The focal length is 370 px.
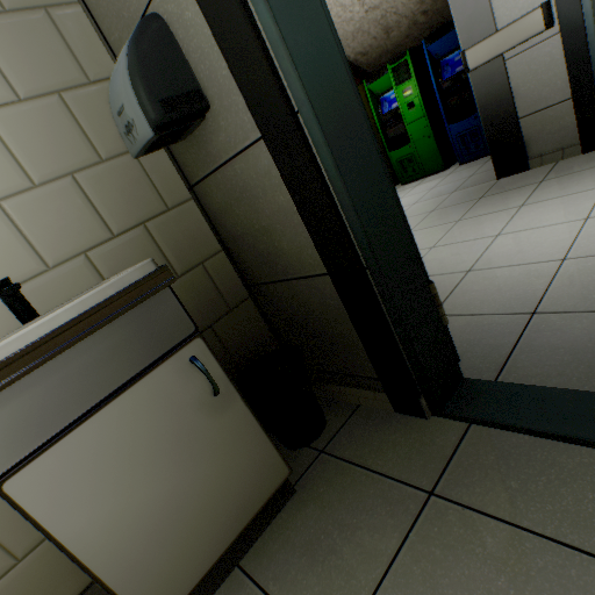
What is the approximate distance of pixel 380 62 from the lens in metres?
6.30

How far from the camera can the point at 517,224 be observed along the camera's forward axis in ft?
8.52

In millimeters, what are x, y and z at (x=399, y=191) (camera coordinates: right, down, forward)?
(1559, -1603, 5815)

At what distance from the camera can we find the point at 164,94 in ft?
3.86

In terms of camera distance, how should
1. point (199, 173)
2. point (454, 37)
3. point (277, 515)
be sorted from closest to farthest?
point (277, 515) < point (199, 173) < point (454, 37)

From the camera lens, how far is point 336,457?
4.66 ft

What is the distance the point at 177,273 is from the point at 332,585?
1240 millimetres

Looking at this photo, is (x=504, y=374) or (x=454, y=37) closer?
(x=504, y=374)

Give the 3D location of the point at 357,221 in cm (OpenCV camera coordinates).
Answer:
(18, -22, 113)

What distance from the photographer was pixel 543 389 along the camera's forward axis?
122 centimetres

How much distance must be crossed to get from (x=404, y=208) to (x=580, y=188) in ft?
6.91

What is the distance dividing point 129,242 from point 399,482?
1320 mm

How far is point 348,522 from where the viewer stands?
3.74ft

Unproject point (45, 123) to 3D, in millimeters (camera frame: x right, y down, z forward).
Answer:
(-865, -592, 1336)

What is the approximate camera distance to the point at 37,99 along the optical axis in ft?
4.36

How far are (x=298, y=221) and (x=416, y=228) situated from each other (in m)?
2.65

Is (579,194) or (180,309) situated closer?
(180,309)

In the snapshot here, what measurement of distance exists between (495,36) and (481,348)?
9.90ft

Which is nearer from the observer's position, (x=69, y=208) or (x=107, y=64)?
(x=69, y=208)

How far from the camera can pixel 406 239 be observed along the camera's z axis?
126 cm

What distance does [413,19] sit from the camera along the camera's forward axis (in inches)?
214

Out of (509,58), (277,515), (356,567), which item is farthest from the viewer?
(509,58)

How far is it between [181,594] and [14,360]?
819 millimetres
